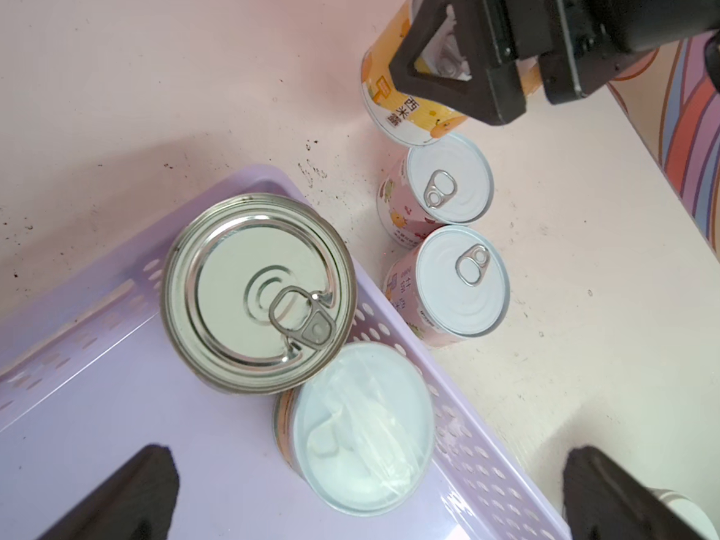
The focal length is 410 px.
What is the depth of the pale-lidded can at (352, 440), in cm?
19.7
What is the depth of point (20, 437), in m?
0.222
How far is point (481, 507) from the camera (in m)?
0.279
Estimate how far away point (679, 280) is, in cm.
44.9
